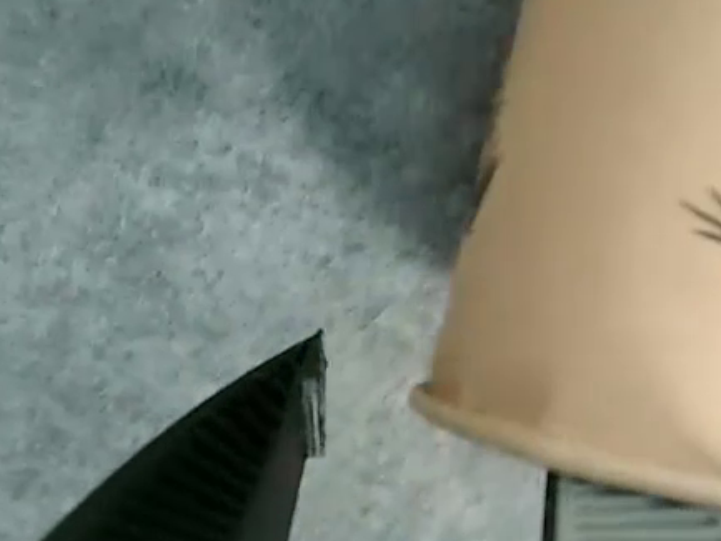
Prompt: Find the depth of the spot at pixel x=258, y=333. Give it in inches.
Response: 6.7 inches.

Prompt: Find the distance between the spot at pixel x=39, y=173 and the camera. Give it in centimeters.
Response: 15.9 centimeters.

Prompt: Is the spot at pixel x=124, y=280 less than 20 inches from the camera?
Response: Yes.

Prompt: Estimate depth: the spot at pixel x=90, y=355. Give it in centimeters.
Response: 17.4 centimeters.

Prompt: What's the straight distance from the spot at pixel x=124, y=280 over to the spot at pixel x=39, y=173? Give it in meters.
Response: 0.029 meters.

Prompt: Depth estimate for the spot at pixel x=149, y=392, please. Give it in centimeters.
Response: 17.7 centimeters.

